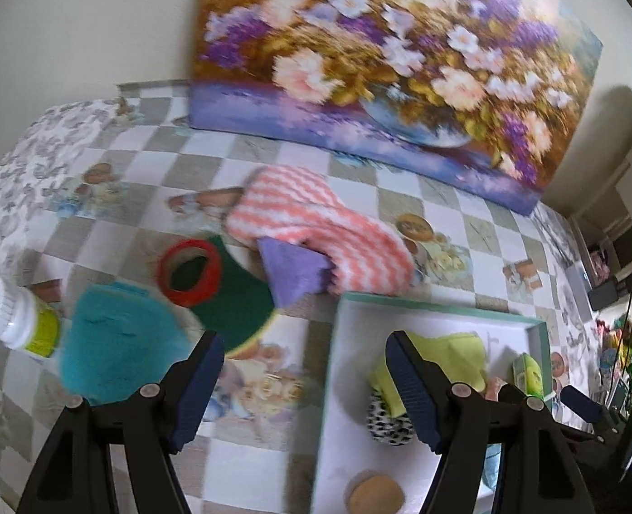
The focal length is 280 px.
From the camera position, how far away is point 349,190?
0.34m

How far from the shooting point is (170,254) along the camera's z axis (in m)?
0.21

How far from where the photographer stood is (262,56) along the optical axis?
0.914 ft

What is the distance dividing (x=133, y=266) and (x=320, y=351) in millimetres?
205

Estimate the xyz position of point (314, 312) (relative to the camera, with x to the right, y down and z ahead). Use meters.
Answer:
(-0.001, 0.051, 0.255)

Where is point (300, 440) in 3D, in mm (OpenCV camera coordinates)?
(-11, 154, 197)

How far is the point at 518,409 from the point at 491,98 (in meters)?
0.39

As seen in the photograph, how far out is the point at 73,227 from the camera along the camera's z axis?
0.795 feet

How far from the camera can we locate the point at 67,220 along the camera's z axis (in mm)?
245

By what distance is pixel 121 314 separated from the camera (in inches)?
5.44

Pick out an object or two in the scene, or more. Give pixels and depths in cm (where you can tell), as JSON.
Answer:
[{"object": "teal-rimmed white tray", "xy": [436, 307], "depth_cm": 25.3}, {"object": "pink-and-white zigzag cloth", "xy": [318, 223], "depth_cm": 25.0}, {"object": "red tape ring", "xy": [189, 271]}, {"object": "lime cloth", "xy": [454, 354], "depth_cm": 25.1}, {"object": "tan puff", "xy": [375, 498]}, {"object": "green-and-yellow sponge", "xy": [232, 309], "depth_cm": 21.4}]

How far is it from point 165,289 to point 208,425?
119 millimetres

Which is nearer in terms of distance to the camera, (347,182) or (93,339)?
(93,339)

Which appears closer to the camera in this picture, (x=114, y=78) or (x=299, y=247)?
(x=299, y=247)

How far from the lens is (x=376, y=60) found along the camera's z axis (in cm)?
27.5

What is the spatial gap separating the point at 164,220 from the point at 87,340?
0.17 m

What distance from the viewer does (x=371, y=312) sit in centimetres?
25.8

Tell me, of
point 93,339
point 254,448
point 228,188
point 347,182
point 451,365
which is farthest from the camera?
point 347,182
